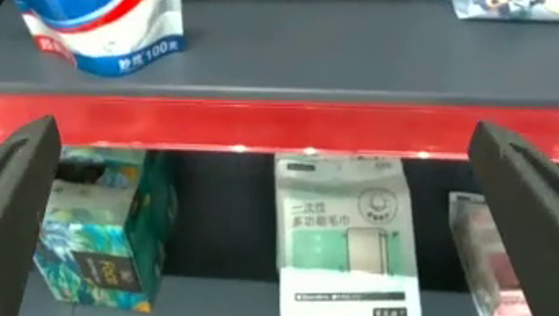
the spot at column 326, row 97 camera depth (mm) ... 406
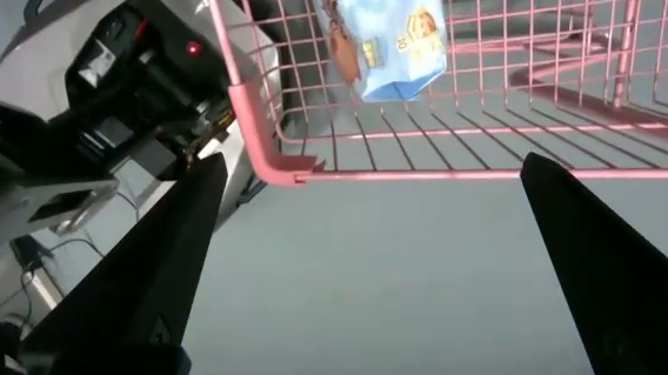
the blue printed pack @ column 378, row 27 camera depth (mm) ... 255
